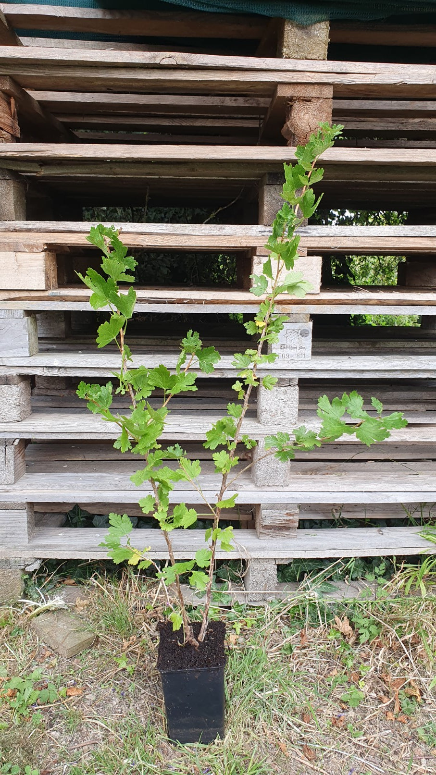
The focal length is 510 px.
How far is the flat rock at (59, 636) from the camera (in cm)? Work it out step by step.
Edge pixels: (44, 613), (81, 650)
Real size: about 27.5 cm
Size in the image = sqrt((81 - 44)^2 + (650 - 613)^2) = 52 px
Depth = focal length * real size / size in the image = 510 * 27.5 / 52 = 269.7 cm
